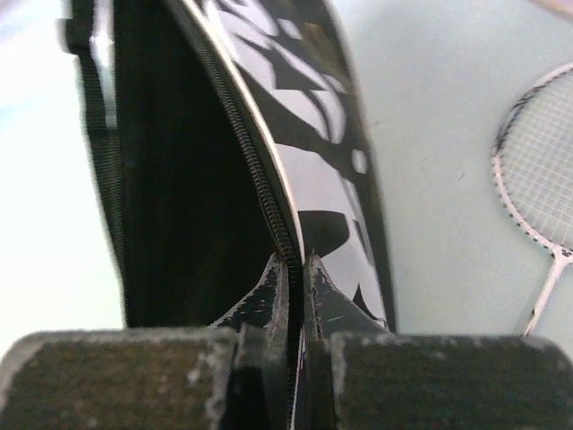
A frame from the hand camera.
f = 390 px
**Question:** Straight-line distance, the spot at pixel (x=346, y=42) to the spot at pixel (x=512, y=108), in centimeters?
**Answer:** 19.9 centimeters

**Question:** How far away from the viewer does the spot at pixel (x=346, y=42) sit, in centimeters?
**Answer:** 45.3 centimeters

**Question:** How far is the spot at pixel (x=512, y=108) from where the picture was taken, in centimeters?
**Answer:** 39.1 centimeters

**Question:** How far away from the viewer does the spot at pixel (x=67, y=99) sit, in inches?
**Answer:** 18.9 inches

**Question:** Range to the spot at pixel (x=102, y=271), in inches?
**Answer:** 15.4 inches

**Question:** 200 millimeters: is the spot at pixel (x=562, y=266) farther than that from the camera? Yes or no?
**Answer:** Yes

